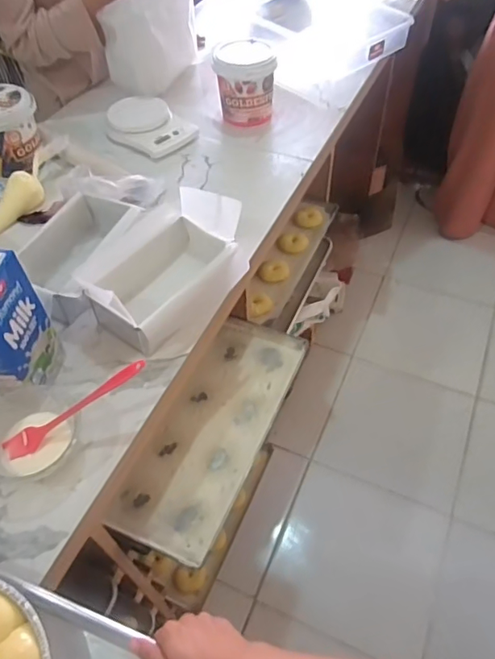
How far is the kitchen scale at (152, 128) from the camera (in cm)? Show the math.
Edges: (108, 108), (189, 143)
Physical span across the line of sight ≈ 18.1 cm
Span in pixels = √((189 − 108)² + (143 − 108)²) = 88 px
Focal length ≈ 510 px
Depth = focal length × physical span / span in pixels = 510 × 18.1 / 88 = 104.9 cm
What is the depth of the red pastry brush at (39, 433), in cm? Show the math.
Edges: (3, 451), (146, 364)
Physical span across the line of sight ≈ 20.1 cm
Span in pixels = √((146 − 3)² + (451 − 364)²) = 167 px
Depth = focal length × physical span / span in pixels = 510 × 20.1 / 167 = 61.4 cm
